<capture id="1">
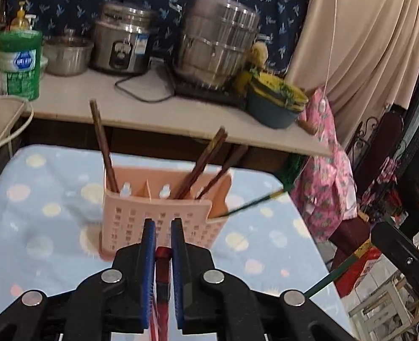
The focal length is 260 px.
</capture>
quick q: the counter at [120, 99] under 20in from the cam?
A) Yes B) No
B
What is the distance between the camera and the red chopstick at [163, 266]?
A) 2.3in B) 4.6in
B
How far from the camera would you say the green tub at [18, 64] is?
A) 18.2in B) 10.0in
A
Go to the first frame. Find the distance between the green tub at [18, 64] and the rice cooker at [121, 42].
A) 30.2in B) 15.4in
B
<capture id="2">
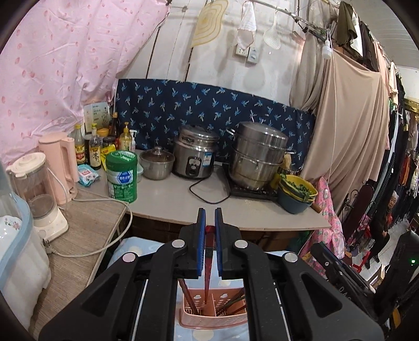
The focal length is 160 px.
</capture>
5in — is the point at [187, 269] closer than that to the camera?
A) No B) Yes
B
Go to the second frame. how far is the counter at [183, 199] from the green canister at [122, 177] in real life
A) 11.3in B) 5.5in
A
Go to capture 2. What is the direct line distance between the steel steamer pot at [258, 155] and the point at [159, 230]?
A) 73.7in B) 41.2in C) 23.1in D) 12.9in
C
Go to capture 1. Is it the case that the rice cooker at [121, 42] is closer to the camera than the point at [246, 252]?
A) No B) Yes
A
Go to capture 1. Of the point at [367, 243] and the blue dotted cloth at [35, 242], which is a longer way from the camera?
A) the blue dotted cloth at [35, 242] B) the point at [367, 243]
A
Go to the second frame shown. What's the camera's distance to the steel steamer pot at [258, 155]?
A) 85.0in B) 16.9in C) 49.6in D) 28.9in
D
